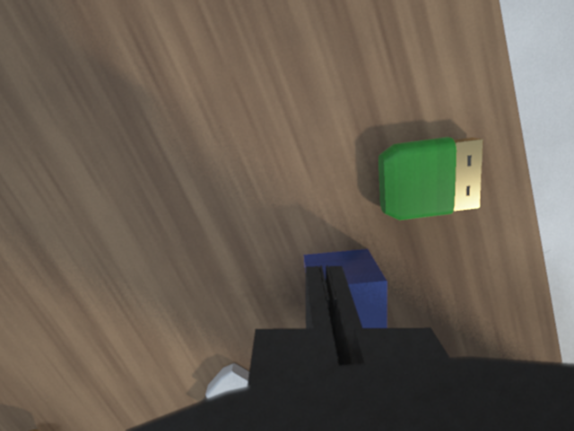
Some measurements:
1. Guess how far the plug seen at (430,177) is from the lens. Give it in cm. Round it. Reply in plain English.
The plug seen at (430,177) appears at a camera distance of 14 centimetres.
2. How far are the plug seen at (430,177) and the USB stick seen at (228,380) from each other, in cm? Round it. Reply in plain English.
Measured point to point, the plug seen at (430,177) and the USB stick seen at (228,380) are 13 centimetres apart.
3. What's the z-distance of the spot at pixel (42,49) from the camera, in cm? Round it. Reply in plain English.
The estimated depth of the spot at pixel (42,49) from the camera is 13 centimetres.
